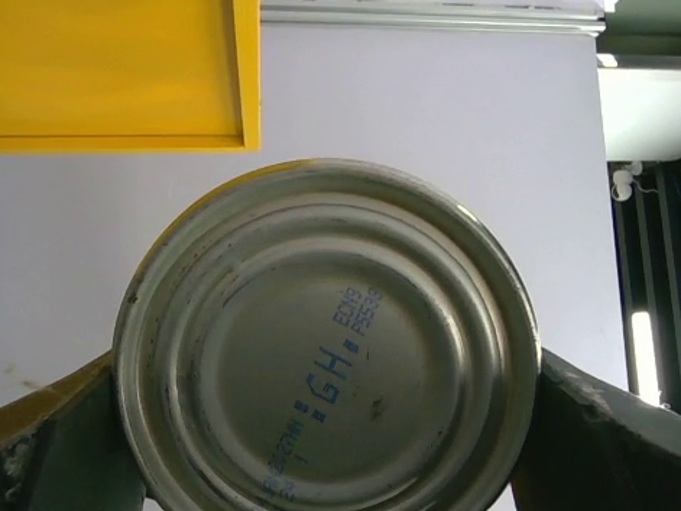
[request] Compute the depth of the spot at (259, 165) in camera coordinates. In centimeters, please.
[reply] Approximately 85.0 centimeters.
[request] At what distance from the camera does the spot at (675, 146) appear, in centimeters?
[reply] 202.8 centimeters, roughly.
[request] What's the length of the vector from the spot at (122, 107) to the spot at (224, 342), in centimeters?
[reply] Close to 31.2 centimeters.
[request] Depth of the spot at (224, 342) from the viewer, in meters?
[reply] It's 0.109 meters away.
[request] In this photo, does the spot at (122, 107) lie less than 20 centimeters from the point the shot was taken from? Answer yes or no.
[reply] No.
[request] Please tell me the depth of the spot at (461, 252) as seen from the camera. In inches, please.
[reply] It's 4.5 inches away.
